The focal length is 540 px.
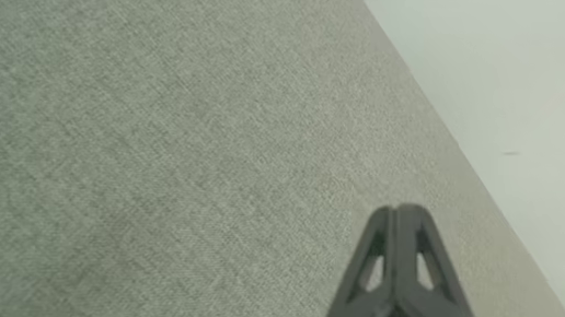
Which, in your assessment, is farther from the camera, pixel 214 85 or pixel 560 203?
pixel 560 203

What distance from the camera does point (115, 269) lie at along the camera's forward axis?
0.617ft

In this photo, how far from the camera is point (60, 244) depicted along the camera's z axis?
18.0cm

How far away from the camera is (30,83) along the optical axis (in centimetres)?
19.5

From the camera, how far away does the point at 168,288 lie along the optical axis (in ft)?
0.650

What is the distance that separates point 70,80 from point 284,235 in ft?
0.344

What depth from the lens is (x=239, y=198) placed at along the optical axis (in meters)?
0.239

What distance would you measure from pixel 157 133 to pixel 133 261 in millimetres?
55

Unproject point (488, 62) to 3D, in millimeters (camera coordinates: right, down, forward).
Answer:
(235, -111, 590)

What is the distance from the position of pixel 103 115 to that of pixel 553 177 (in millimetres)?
582

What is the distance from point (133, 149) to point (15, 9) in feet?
0.191

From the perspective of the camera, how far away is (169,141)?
22.7cm

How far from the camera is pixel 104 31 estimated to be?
0.228 meters

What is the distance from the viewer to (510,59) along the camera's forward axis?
1.910 feet

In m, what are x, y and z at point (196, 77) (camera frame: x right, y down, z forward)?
(-0.036, -0.035, 0.251)

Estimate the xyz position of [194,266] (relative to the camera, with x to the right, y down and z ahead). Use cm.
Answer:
(-3.2, 4.1, 20.9)

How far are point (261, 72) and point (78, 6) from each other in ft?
0.281

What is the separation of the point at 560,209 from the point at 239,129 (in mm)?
548

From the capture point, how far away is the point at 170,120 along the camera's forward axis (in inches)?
9.12
